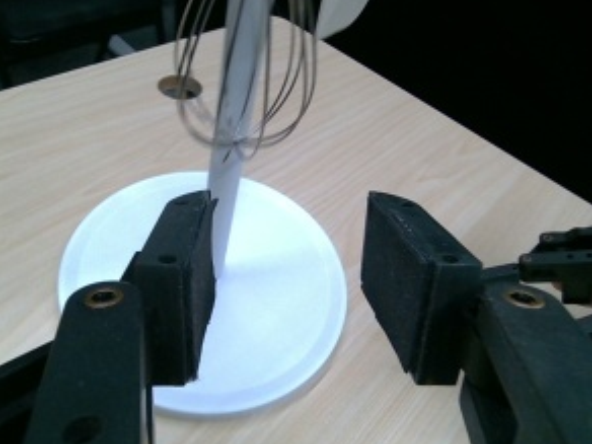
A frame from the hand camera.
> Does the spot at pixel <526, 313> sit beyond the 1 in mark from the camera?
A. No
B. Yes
B
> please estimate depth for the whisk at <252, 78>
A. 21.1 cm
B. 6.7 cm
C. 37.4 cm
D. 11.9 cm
A
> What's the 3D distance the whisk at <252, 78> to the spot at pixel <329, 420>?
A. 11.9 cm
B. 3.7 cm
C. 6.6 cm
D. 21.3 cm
D
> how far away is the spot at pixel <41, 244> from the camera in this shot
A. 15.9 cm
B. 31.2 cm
B
